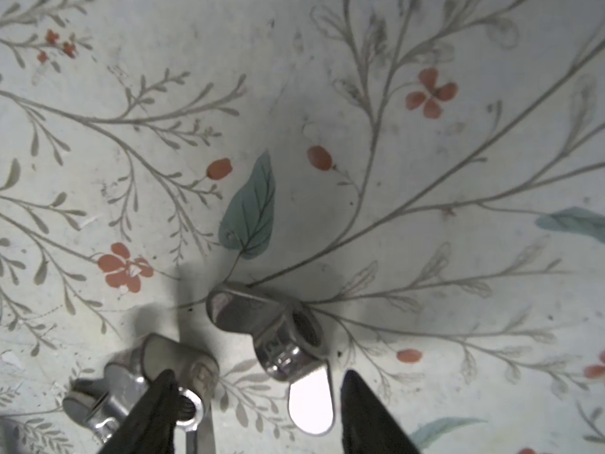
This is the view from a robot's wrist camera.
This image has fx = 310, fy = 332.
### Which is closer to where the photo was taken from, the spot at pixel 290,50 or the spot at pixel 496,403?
The spot at pixel 290,50

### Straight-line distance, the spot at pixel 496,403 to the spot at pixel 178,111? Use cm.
14.1cm

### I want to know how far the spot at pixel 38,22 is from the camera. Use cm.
7.7cm

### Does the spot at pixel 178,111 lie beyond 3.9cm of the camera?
Yes

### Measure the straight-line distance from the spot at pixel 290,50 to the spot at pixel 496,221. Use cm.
7.6cm

